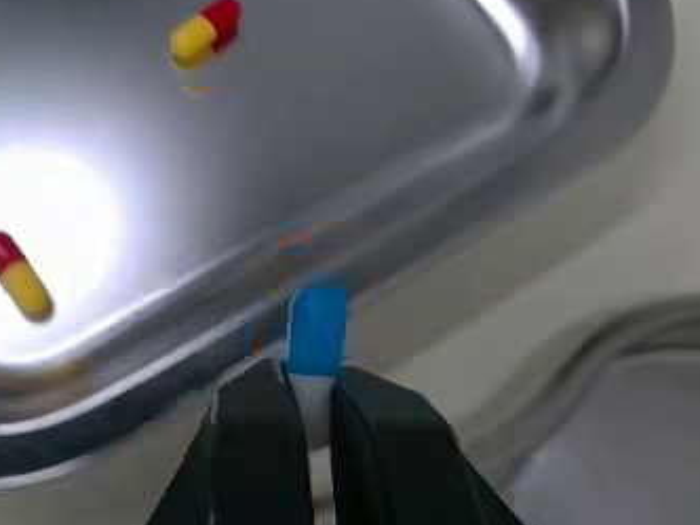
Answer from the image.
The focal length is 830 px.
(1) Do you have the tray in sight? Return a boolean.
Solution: true
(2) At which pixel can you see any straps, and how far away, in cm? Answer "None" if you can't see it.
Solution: None
